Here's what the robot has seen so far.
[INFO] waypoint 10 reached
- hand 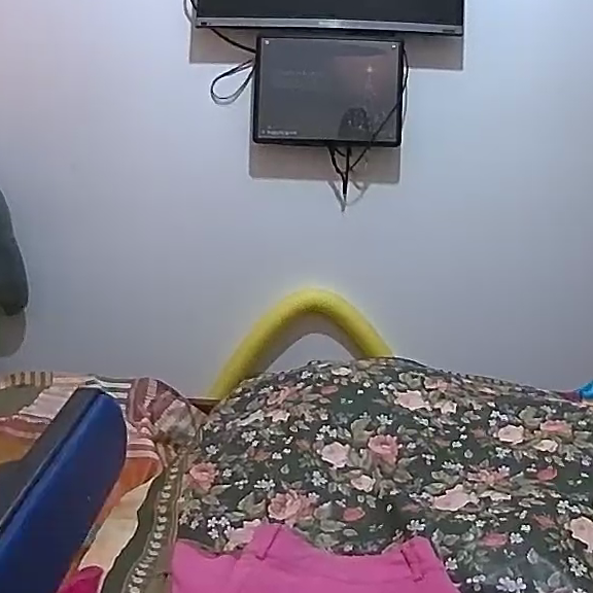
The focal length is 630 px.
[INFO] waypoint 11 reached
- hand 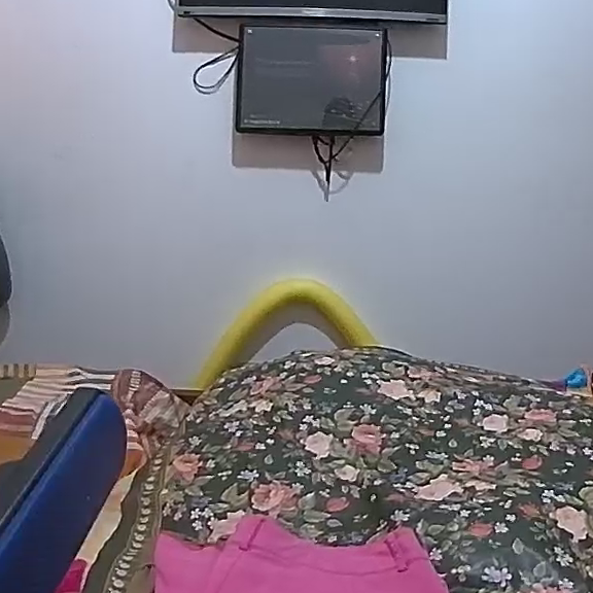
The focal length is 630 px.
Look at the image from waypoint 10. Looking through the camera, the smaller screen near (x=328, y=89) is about 5ft away.
